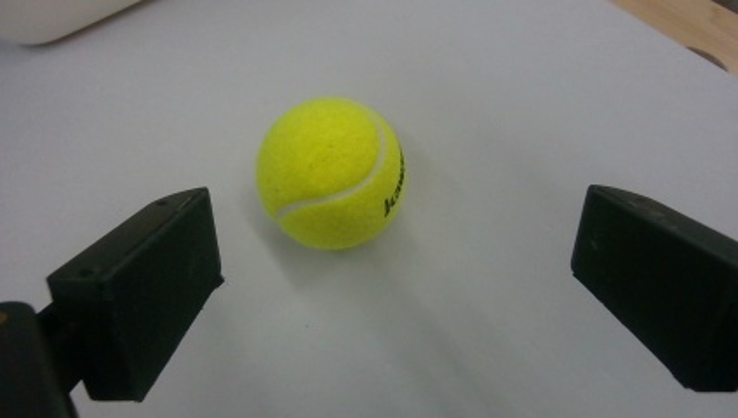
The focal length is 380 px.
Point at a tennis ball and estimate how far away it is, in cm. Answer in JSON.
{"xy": [329, 161], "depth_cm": 14.1}
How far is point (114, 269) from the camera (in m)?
0.060
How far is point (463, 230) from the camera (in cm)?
19.5
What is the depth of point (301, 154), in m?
0.142
